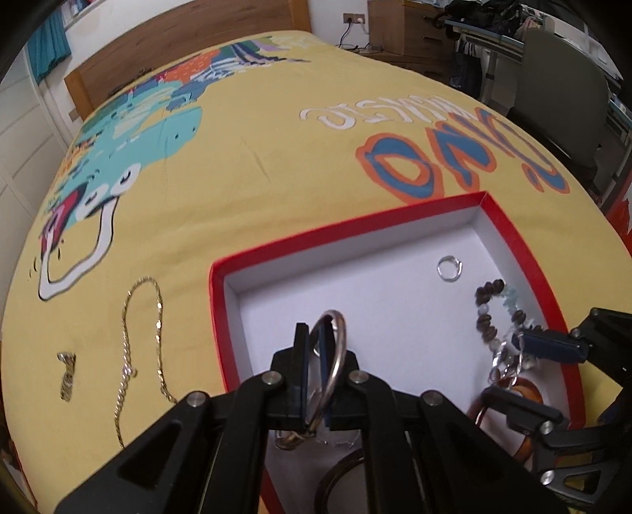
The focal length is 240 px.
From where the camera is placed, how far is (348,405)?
0.068 metres

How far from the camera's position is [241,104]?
0.361 metres

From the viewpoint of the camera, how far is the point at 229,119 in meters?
0.322

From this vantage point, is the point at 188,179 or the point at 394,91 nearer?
the point at 188,179

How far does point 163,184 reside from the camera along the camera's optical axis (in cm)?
24.0

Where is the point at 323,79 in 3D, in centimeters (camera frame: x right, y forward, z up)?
(2.3, 41.9, 41.3)

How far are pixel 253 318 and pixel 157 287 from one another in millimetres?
94

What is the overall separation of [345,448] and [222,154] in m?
0.307

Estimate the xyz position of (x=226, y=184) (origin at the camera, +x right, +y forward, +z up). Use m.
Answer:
(-0.084, 0.217, 0.080)

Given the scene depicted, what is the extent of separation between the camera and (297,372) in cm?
8.2

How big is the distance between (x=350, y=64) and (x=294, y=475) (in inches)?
32.82

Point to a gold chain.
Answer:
(126, 348)

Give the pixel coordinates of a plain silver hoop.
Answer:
[336,356]

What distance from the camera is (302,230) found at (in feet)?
0.579

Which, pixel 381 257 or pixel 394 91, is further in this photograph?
pixel 394 91

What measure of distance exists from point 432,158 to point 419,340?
190 millimetres

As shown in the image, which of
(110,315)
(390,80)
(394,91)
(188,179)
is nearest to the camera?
(110,315)

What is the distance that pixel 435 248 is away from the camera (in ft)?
0.536

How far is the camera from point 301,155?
0.231m
